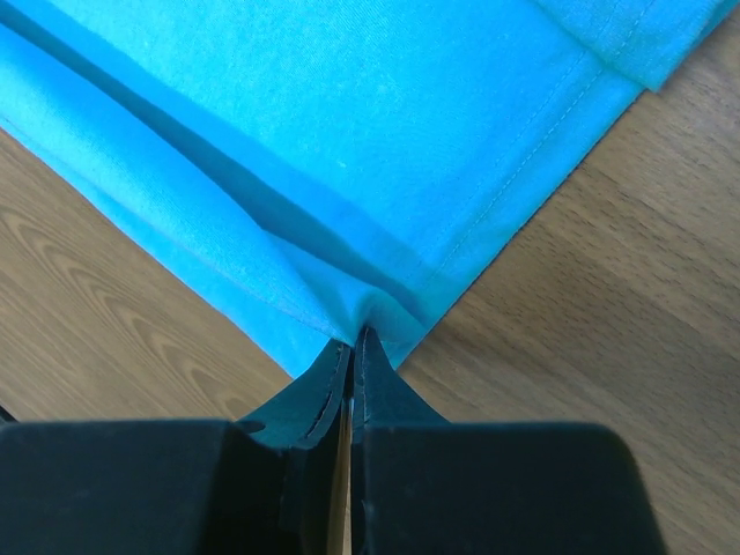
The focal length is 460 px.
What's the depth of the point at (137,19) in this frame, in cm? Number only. 16.2
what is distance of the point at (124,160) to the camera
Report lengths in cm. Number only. 17.5
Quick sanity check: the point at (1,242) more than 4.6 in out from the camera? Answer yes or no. Yes.
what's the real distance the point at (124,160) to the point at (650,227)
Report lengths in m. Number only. 0.181
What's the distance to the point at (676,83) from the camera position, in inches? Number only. 4.2
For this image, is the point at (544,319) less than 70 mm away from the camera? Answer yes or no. No.
